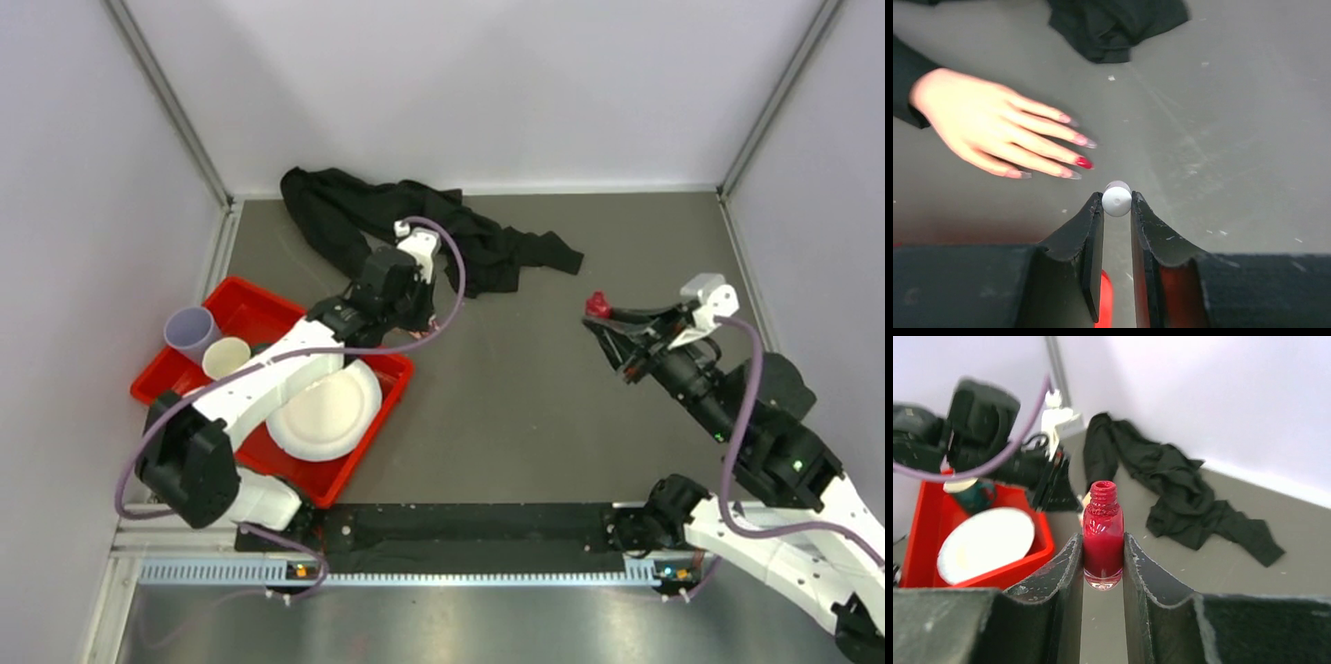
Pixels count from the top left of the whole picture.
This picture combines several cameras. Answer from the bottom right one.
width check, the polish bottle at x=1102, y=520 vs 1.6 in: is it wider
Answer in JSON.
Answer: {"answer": false}
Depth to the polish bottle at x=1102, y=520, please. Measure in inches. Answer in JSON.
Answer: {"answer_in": 4.7}
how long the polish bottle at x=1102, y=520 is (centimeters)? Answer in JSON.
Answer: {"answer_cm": 5.5}
